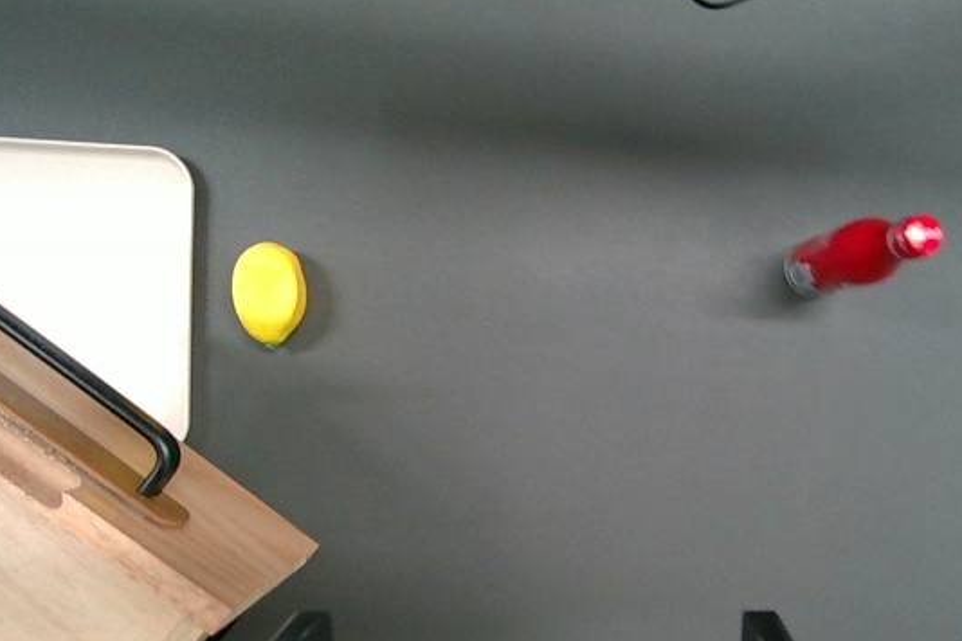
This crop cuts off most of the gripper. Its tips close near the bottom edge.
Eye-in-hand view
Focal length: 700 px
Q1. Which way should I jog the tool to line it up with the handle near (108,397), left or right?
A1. left

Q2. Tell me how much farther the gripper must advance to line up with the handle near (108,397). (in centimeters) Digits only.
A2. 19.3

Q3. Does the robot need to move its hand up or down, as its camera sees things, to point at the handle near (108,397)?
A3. up

